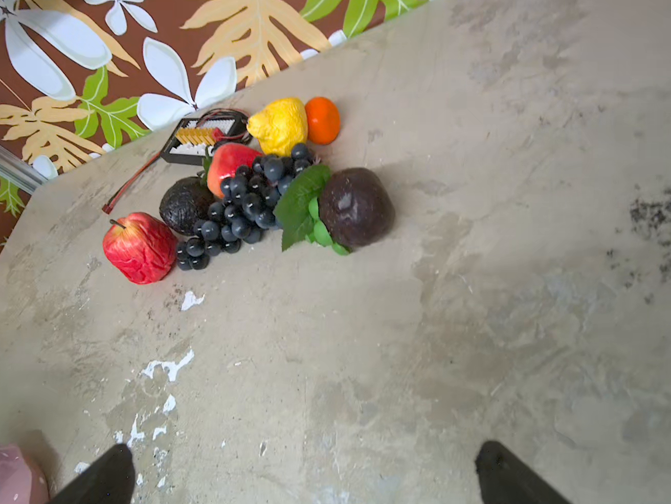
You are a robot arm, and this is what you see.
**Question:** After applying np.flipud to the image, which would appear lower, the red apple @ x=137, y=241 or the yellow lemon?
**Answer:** the yellow lemon

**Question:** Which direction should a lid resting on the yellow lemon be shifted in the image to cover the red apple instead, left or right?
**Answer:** left

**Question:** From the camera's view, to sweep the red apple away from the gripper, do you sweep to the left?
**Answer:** yes

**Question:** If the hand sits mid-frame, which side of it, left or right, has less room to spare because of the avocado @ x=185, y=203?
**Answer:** left

